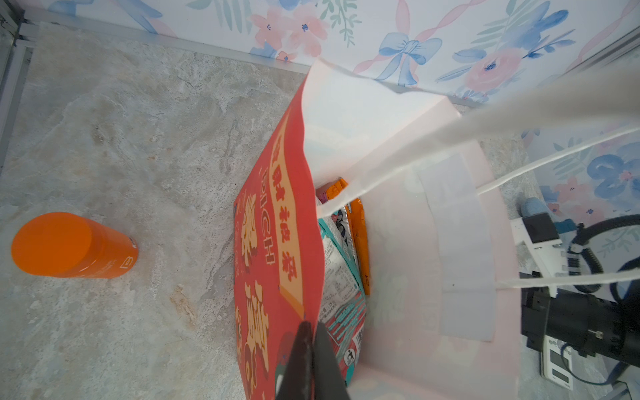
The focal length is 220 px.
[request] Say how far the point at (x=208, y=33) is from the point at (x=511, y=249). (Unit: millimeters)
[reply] 532
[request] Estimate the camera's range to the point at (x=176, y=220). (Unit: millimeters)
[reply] 319
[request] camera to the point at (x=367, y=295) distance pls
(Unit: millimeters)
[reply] 256
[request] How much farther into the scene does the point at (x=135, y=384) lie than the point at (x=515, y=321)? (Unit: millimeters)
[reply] 103
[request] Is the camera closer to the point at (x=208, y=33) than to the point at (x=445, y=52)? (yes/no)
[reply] Yes
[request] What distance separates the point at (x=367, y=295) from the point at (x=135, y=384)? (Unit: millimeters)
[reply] 286
